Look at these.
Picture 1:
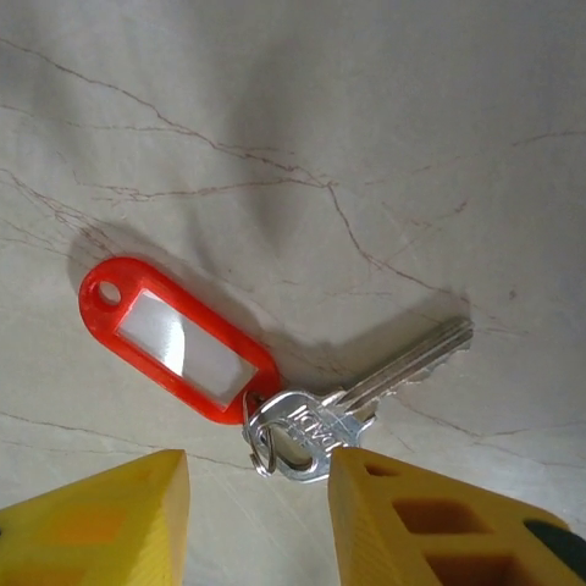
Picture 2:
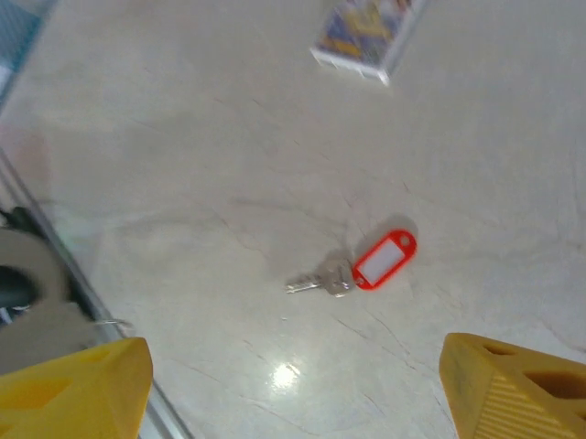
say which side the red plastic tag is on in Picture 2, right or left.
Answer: Right.
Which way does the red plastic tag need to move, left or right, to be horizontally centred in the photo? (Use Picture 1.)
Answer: Right.
